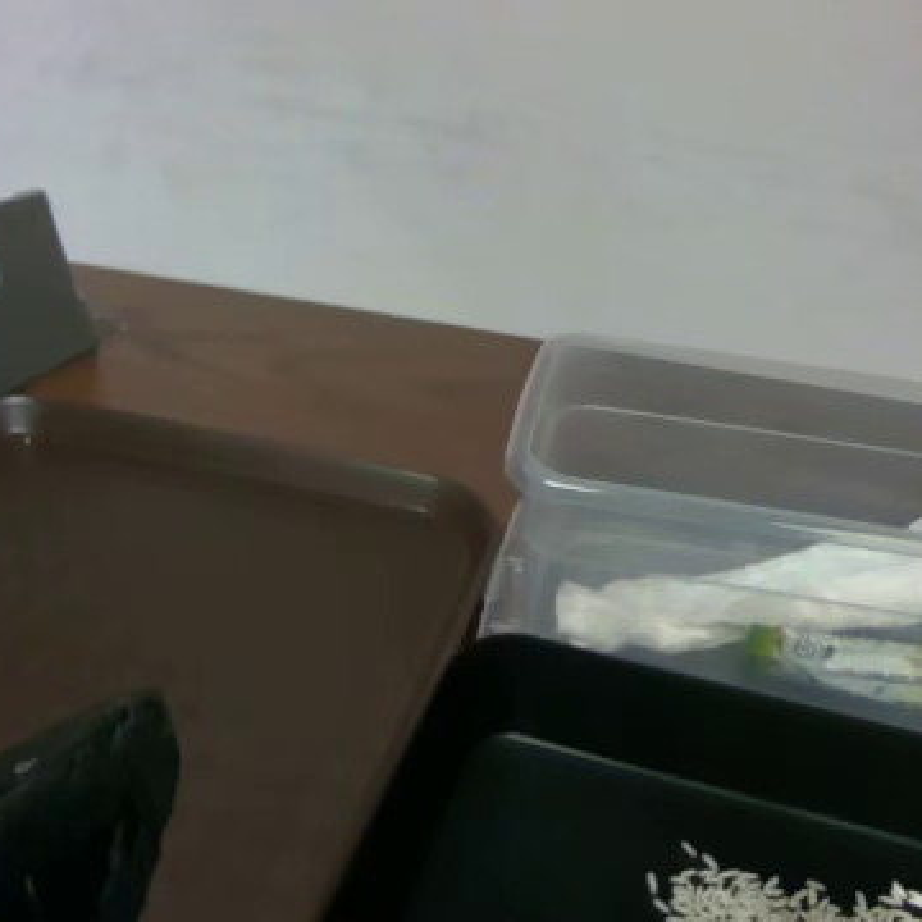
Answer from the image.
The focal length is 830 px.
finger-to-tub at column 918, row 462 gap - 0.325 meters
